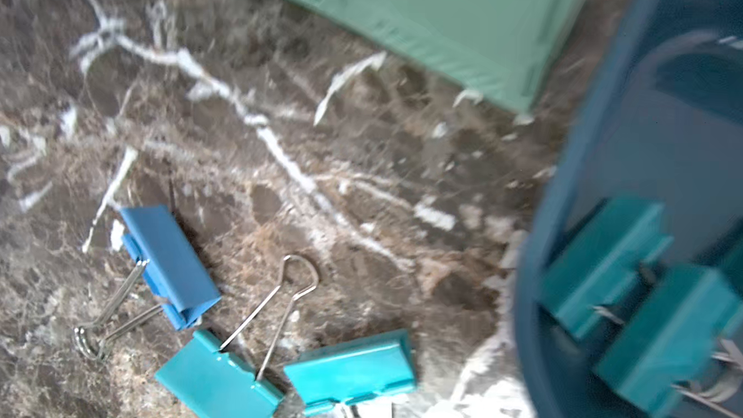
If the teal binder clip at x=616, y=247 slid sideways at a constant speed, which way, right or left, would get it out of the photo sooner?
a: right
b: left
a
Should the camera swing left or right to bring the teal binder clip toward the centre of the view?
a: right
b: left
a
